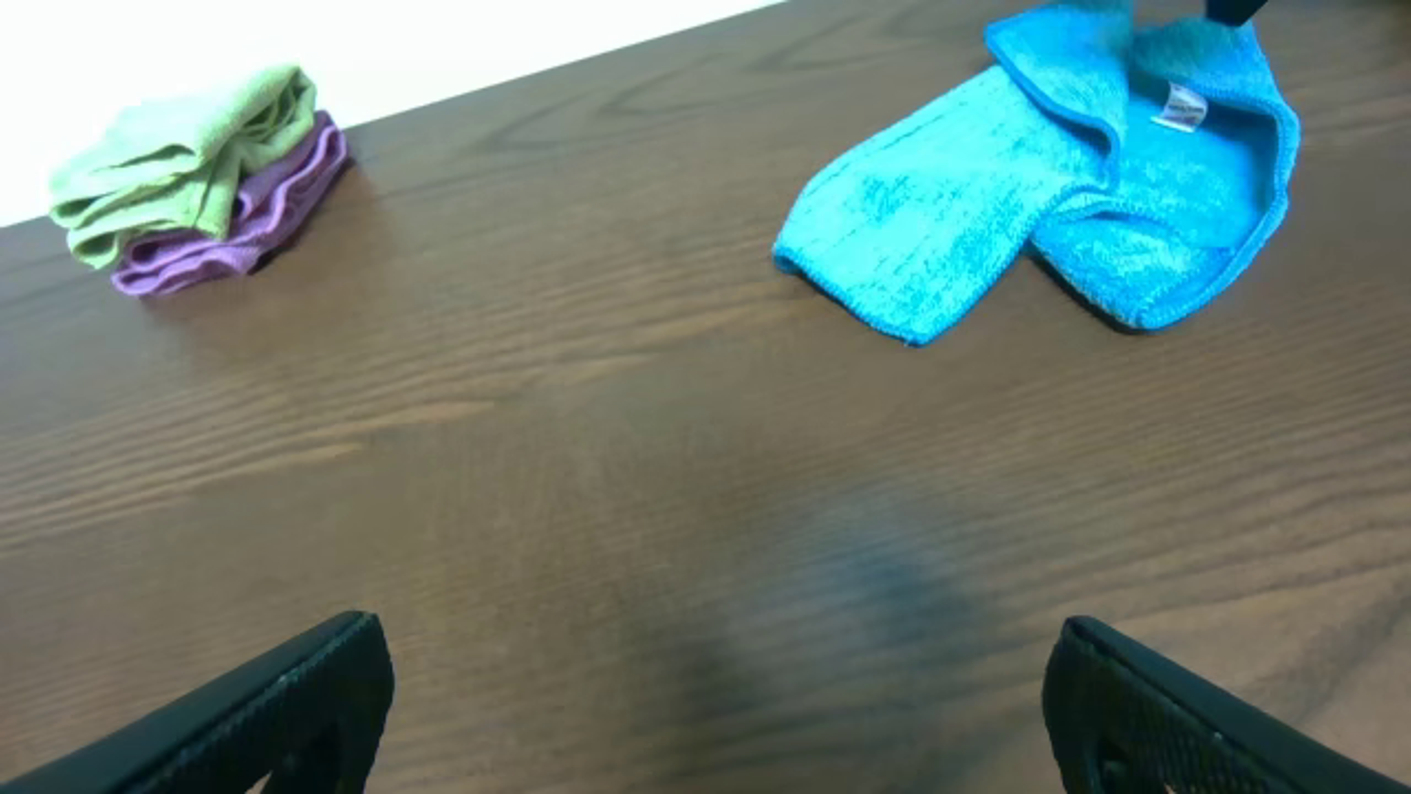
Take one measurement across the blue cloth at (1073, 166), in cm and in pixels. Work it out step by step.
True size ~ 20.3 cm
Edges: (810, 182), (1292, 154)
Size in pixels = sqrt((1292 - 810)**2 + (182 - 154)**2) = 483 px
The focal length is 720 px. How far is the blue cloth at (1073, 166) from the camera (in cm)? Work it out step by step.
Distance from the camera = focal length * true size / size in pixels = 720 * 20.3 / 483 = 30.3 cm
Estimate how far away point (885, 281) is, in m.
0.312
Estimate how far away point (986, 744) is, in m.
0.194
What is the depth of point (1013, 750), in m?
0.192
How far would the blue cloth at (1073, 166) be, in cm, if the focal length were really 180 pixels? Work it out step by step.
Distance from the camera = focal length * true size / size in pixels = 180 * 20.3 / 483 = 7.6 cm
